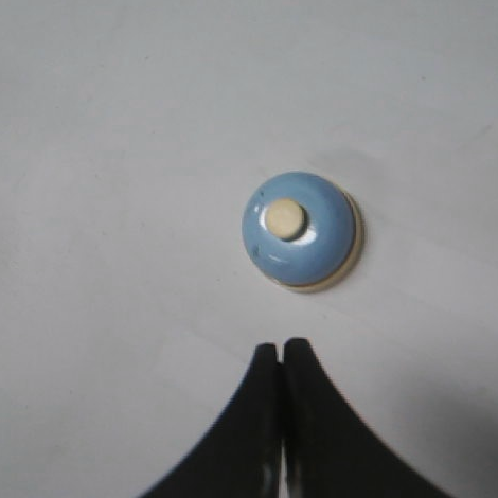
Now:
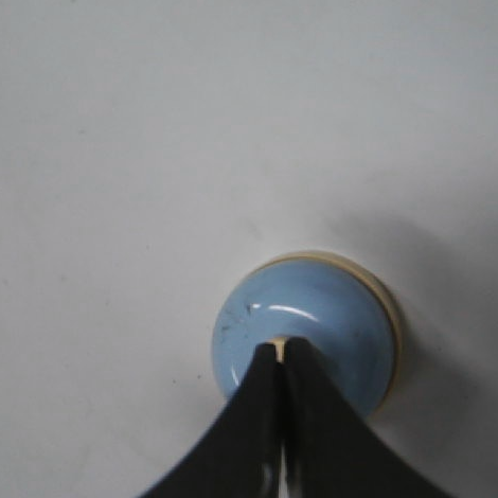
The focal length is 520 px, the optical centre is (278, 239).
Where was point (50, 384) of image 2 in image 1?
[132, 290]
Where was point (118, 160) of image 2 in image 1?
[176, 143]
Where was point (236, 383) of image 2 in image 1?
[255, 232]
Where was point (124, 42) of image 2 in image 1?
[179, 76]
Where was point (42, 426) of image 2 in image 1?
[127, 320]
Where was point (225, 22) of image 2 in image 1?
[239, 57]
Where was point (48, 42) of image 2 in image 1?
[132, 82]
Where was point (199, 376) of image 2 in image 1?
[232, 268]
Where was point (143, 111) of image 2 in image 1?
[191, 113]
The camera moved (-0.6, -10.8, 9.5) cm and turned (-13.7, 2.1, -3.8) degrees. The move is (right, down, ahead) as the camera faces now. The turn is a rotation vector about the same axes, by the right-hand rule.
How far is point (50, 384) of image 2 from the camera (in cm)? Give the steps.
Match in image 1: (132, 290)
Lens distortion: small
With the camera's turn undone = (132, 290) rotated by (13.7, -2.1, 3.8) degrees = (111, 154)
Shift in y = 154 − 384 = -230 px
Pixels from centre = 154 − 239 = -85 px
Depth = (focal length × move down − pixels from centre × move ahead) ÷ shift = (520 × (-10.8) − (-85) × 9.5) ÷ (-230) = (-5616 − (-807.5)) ÷ (-230) = -4808.5 ÷ (-230) = 20.9 cm
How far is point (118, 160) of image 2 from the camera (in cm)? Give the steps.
Match in image 1: (176, 143)
Lens distortion: small
With the camera's turn undone = (176, 143) rotated by (13.7, -2.1, 3.8) degrees = (159, -4)
Shift in y = -4 − 160 = -164 px
Pixels from centre = -4 − 239 = -243 px
Depth = (focal length × move down − pixels from centre × move ahead) ÷ shift = (520 × (-10.8) − (-243) × 9.5) ÷ (-164) = (-5616 − (-2308.5)) ÷ (-164) = -3307.5 ÷ (-164) = 20.2 cm
